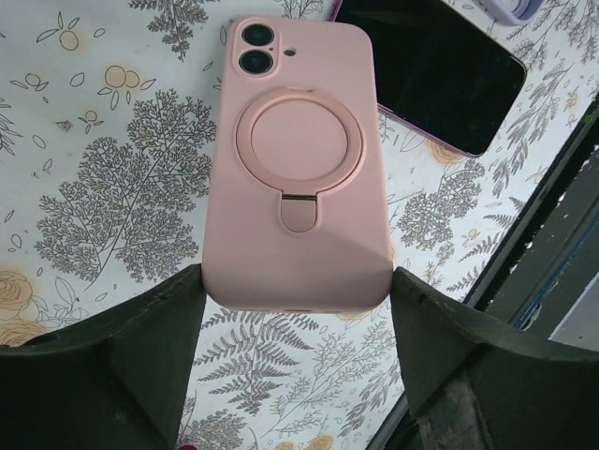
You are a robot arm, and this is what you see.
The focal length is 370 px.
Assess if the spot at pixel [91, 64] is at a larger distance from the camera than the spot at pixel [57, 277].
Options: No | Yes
No
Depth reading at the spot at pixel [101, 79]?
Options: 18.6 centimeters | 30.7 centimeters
18.6 centimeters
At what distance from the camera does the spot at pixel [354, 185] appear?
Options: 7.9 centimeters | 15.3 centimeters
15.3 centimeters
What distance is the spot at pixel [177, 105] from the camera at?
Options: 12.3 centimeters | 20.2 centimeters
20.2 centimeters
